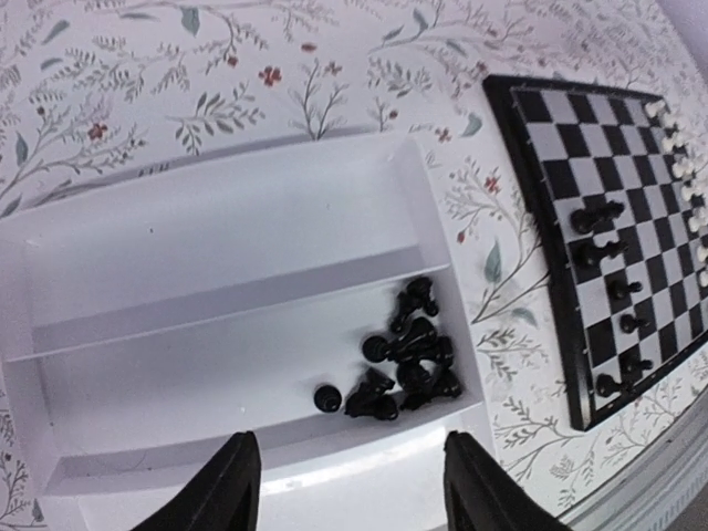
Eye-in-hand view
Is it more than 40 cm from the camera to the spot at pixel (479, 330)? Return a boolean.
False
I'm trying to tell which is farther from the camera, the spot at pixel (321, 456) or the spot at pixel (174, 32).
The spot at pixel (174, 32)
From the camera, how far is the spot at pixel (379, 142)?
22.4 cm
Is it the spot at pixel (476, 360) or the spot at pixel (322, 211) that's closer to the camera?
The spot at pixel (476, 360)
